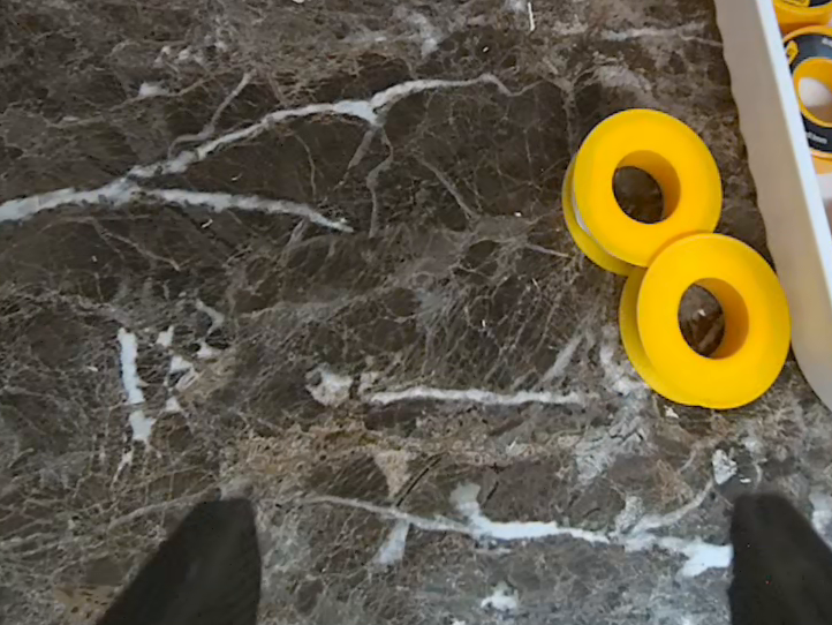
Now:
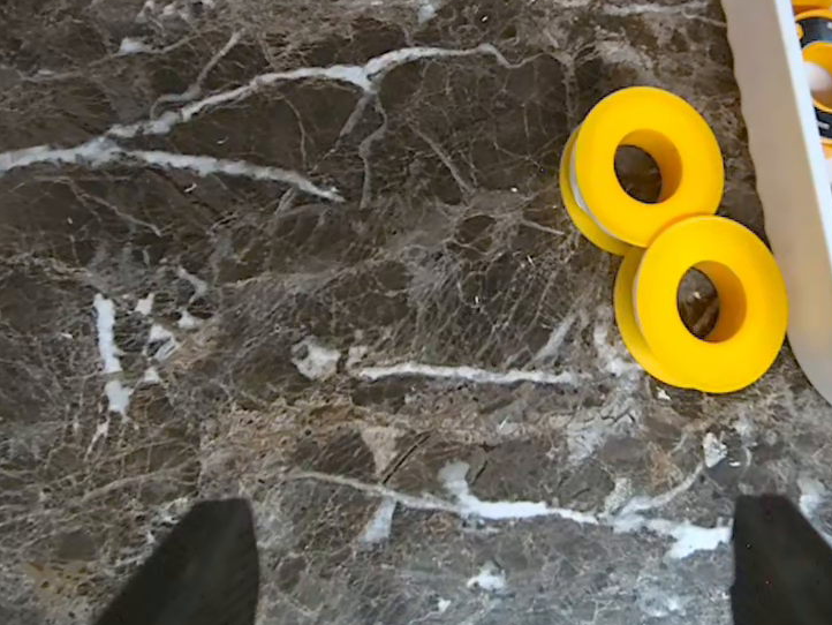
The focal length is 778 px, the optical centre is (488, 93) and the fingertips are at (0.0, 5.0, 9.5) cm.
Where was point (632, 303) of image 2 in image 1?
[635, 322]
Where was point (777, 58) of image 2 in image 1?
[766, 76]
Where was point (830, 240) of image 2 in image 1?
[823, 253]
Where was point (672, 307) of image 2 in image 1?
[674, 325]
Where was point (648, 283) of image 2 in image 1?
[649, 301]
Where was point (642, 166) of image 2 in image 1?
[643, 187]
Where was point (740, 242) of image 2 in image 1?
[740, 259]
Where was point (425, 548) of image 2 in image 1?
[439, 569]
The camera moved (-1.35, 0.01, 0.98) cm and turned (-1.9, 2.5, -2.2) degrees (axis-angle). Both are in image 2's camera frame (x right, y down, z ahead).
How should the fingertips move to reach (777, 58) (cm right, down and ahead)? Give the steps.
Same point in image 1: (766, 76)
Lens distortion: small
Corrected for the turn = (766, 76) rotated by (1.9, -2.5, 2.2) degrees = (729, 60)
Parallax in x = 729 - 777 = -48 px
Pixels from centre = 729 - 488 = 241 px
Depth = (focal length × move right - pixels from centre × move ahead) / parallax = (778 × (-1.35) - 241 × 0.98) / (-48) = (-1050.3 - 236.18) / (-48) = -1286.48 / (-48) = 26.8 cm
Right of the camera = (x - centre x) × depth / focal length = (777 - 488) × 26.8 / 778 = 10.0 cm
Down from the camera = (y - centre y) × depth / focal length = (58 - 93) × 26.8 / 778 = -1.2 cm
From the fingertips = (right, down, depth) - fingertips = (10.0, -1.2, 26.8) - (0.0, 5.0, 9.5) = (10.0, -6.2, 17.3) cm
Is that point where the fingertips would close? no
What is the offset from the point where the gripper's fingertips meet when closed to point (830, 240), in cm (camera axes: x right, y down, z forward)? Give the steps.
Same point in image 1: (823, 253)
Lens distortion: small
Corrected for the turn = (823, 253) rotated by (1.9, -2.5, 2.2) degrees = (776, 236)
Parallax in x = 776 - 830 = -54 px
Pixels from centre = 776 - 488 = 288 px
Depth = (focal length × move right - pixels from centre × move ahead) / parallax = (778 × (-1.35) - 288 × 0.98) / (-54) = (-1050.3 - 282.24) / (-54) = -1332.54 / (-54) = 24.7 cm
Right of the camera ≈ 10.8 cm
Down from the camera ≈ 4.4 cm
From the fingertips = (right, down, depth) - fingertips = (10.8, 4.4, 24.7) - (0.0, 5.0, 9.5) = (10.8, -0.6, 15.2) cm
Is that point where the fingertips would close? no
